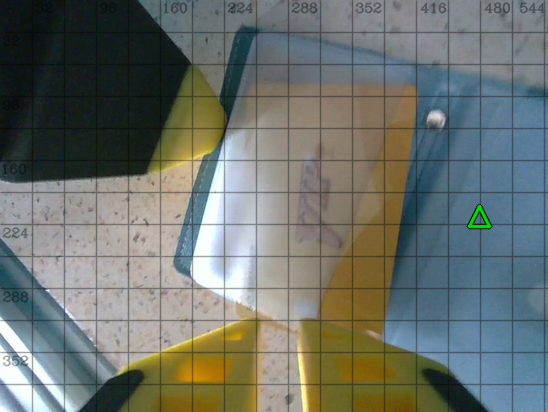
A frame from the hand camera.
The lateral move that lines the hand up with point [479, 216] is 6.4 centimeters to the right.
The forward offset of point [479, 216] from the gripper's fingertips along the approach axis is 2.6 centimeters.
